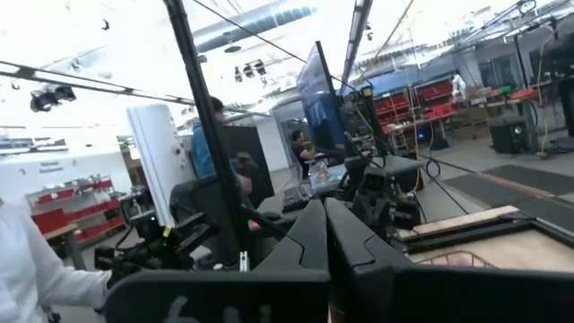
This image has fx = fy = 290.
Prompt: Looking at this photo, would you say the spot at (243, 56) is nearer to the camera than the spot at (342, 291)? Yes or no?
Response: No

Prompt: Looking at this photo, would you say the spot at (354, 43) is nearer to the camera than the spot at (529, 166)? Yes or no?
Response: No

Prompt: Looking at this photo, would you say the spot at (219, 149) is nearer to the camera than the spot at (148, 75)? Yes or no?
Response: Yes

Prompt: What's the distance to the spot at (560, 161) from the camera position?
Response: Approximately 3.32 metres

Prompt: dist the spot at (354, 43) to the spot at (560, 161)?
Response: Approximately 2.87 metres

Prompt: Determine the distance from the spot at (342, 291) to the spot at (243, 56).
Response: Approximately 4.80 metres

